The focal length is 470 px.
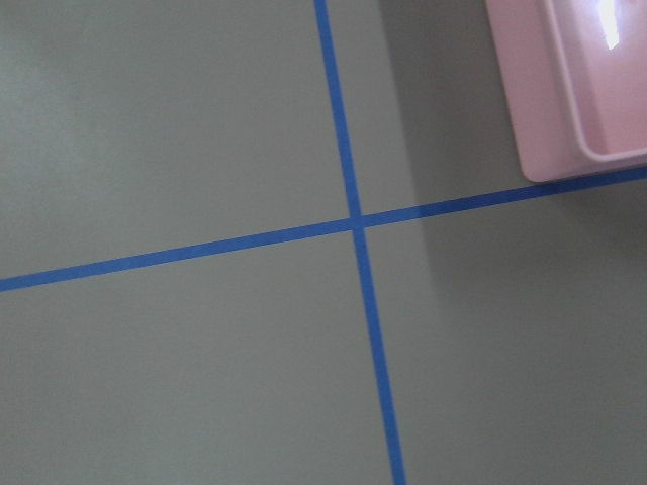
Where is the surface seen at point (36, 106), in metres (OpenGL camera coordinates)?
(-0.233, 0.113, -0.381)

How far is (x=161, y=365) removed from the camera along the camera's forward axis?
36.7cm

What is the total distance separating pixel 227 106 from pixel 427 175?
178 millimetres

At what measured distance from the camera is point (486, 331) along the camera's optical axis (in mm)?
394

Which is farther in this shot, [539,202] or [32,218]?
[539,202]

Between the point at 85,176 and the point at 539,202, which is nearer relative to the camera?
the point at 85,176

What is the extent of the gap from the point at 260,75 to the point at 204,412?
11.04 inches

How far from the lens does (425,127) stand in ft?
1.328

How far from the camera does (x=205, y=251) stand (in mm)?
380

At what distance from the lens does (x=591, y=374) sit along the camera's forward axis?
1.300 ft

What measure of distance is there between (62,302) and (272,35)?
279mm

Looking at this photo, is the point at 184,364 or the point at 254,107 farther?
the point at 254,107

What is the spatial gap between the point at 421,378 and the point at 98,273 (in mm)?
272

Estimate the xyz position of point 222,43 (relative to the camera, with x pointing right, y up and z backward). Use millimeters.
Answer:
(-86, 172, -401)

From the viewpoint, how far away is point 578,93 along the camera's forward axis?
1.292ft

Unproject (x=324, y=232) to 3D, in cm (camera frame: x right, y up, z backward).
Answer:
(0.0, 1.0, -39.1)

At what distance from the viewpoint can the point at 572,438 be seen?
38.9 cm

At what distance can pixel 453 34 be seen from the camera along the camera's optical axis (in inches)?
16.34

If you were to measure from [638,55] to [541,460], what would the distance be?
347mm

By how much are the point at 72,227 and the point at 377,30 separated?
30.5 cm

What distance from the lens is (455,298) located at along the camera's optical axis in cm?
39.4
